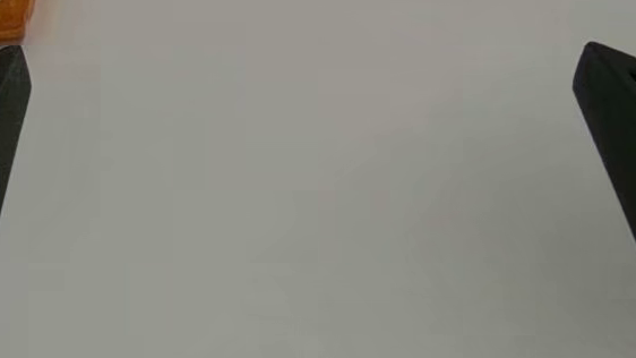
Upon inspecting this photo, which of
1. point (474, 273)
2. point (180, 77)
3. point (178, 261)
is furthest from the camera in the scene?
point (180, 77)

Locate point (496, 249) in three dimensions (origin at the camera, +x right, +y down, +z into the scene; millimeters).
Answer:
(69, 27, 300)

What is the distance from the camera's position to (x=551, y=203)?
308 millimetres

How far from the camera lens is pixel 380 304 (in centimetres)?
29.5

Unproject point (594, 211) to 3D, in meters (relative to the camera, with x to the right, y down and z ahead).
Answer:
(0.109, 0.012, 0.304)

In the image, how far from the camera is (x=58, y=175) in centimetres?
35.4

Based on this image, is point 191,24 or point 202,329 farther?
point 191,24

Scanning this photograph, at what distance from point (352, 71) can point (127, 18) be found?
144mm

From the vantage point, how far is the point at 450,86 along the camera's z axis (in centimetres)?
35.0

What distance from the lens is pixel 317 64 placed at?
37.1 centimetres

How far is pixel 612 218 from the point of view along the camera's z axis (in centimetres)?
30.0

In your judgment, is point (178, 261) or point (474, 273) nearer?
point (474, 273)

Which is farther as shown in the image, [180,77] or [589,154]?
[180,77]

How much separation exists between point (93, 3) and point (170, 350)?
0.762 feet

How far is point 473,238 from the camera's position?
0.304 m

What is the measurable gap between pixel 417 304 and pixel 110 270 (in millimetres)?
132

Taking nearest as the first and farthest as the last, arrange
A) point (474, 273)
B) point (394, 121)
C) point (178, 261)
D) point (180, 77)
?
point (474, 273)
point (178, 261)
point (394, 121)
point (180, 77)

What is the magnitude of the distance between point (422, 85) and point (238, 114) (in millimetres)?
91

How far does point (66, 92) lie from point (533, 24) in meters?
0.247

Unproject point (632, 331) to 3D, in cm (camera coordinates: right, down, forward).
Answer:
(11.0, 5.3, 27.5)

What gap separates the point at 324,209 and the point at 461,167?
0.062 m

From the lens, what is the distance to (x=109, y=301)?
31.1cm

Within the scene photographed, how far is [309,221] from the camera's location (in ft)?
1.049
